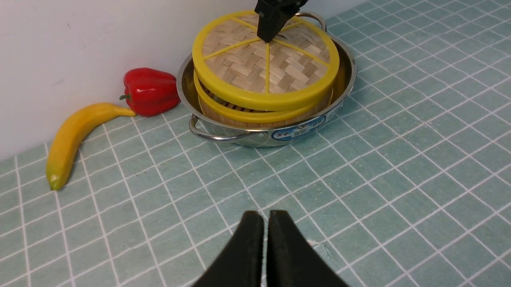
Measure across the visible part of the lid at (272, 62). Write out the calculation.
Actual size: about 20.7 cm
Opposite edges: (192, 52), (337, 71)
Apparent size = sqrt((337 - 192)^2 + (71 - 52)^2) = 146 px
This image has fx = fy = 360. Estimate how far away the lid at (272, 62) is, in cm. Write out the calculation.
Depth = focal length * actual size / apparent size = 360 * 20.7 / 146 = 51.0 cm
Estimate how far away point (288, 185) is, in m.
0.489
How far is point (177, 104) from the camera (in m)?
0.623
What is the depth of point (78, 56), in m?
0.545
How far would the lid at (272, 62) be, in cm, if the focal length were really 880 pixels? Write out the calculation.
Depth = focal length * actual size / apparent size = 880 * 20.7 / 146 = 124.8 cm
